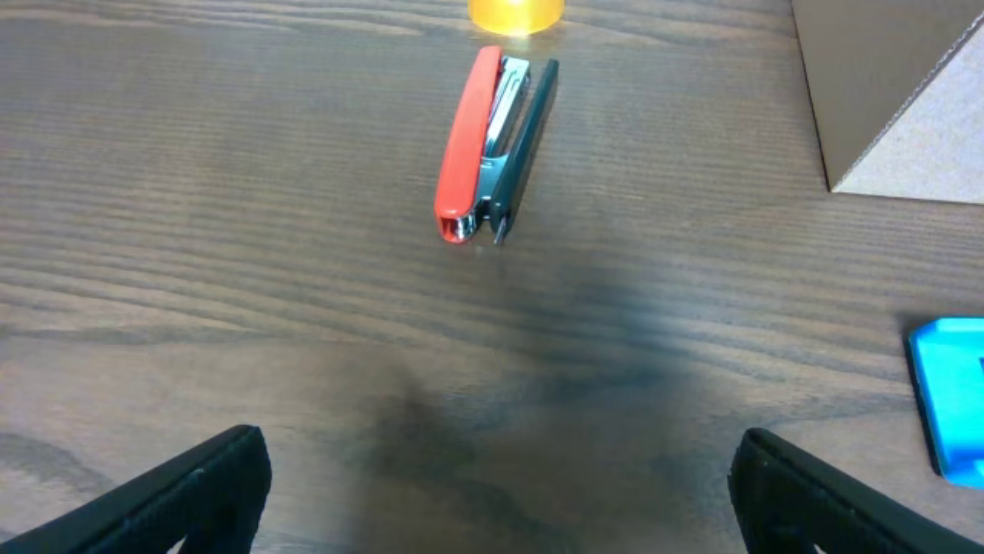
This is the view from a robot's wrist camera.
The left-right offset of the stapler at pixel (483, 170) with respect to the end effector is 0.5 centimeters left.
The approach depth from the fingertips to the stapler at pixel (483, 170) is about 13.2 centimeters.
To point right at the stapler at pixel (483, 170), the image-frame shift for the gripper is up.
